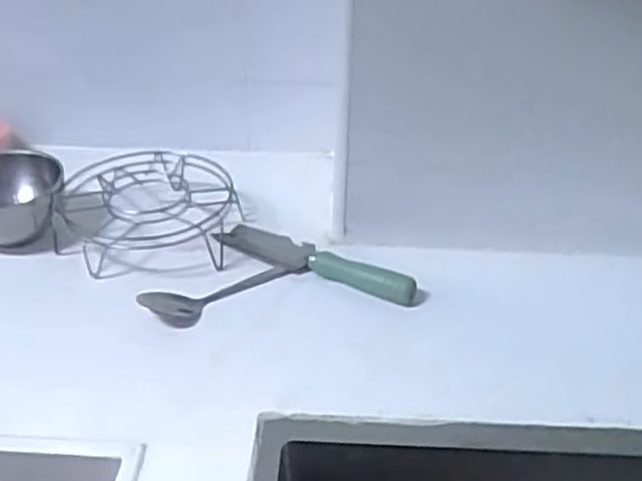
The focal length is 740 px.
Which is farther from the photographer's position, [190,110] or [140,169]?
[190,110]

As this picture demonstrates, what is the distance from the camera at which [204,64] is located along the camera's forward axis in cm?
85.5

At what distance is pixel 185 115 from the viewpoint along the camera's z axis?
1014 mm

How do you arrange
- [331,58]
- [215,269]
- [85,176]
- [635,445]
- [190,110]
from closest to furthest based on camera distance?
1. [635,445]
2. [215,269]
3. [85,176]
4. [331,58]
5. [190,110]

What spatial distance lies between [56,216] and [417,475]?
0.382m

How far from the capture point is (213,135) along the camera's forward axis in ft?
3.418

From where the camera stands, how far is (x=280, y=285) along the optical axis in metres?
0.682

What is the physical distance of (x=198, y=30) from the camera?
0.762 meters

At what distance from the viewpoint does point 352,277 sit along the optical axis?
660 mm

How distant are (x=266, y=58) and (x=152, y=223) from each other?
0.254 meters

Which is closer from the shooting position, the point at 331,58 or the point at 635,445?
the point at 635,445

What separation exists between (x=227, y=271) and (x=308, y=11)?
0.866 ft

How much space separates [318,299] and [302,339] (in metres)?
0.060

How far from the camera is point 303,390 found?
763 millimetres

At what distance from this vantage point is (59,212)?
0.657 metres

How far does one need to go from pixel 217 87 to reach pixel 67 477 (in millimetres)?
536

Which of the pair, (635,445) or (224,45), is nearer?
(635,445)

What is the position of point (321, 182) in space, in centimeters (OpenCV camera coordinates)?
(0.1, -7.1, 91.0)

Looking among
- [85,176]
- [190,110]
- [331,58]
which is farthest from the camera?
[190,110]

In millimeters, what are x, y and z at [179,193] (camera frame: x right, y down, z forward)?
(-144, -48, 754)

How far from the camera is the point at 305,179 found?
35.73 inches

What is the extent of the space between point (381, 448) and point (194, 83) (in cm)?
55.4

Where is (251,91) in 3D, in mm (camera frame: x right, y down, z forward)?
(-84, -180, 898)
